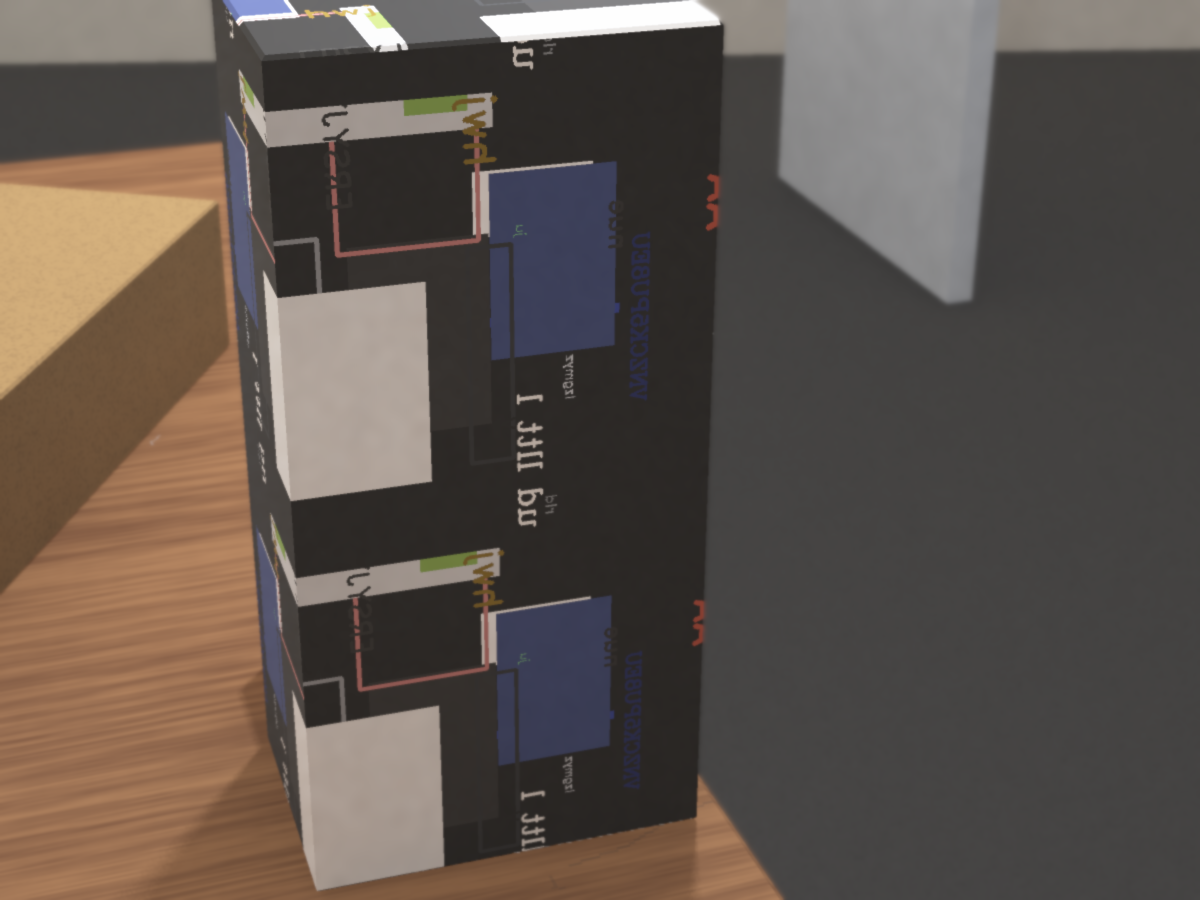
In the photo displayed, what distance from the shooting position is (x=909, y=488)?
2.030m

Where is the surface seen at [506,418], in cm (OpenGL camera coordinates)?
(-1.8, 0.6, -39.3)

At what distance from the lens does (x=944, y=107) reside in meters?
2.384

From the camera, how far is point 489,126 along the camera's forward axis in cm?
36.6

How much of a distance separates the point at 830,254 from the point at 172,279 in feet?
6.651

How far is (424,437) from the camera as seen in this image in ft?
1.277

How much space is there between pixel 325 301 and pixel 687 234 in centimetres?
6.9

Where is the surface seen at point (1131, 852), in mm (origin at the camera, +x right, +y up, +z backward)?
(390, -295, -1515)

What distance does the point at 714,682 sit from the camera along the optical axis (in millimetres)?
1715

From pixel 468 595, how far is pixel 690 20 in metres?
0.120

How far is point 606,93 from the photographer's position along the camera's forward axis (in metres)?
0.371

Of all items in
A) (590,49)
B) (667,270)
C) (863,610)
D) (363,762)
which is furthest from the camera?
(863,610)

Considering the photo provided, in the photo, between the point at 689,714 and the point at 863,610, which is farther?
the point at 863,610

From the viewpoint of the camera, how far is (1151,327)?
239.7cm

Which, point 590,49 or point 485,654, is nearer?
point 590,49

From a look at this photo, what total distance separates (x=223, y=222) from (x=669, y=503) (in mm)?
413

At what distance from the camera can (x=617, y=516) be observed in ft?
1.346

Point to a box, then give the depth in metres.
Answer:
[475, 411], 0.390 metres
